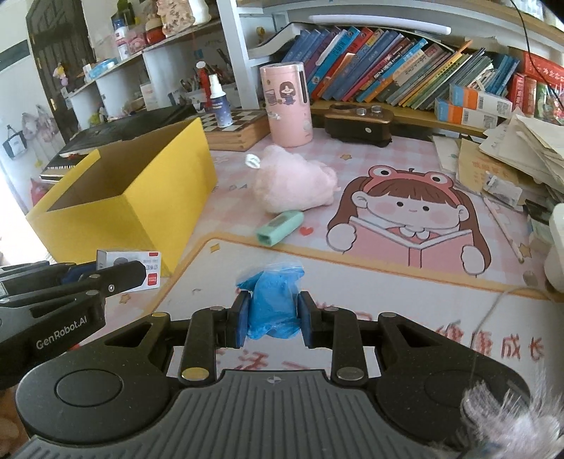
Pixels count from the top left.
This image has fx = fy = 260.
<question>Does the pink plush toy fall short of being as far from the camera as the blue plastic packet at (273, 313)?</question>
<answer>No.</answer>
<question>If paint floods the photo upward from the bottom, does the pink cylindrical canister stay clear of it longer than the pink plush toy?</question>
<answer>Yes.</answer>
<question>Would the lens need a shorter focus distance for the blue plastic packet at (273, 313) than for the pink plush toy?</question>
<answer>Yes.</answer>
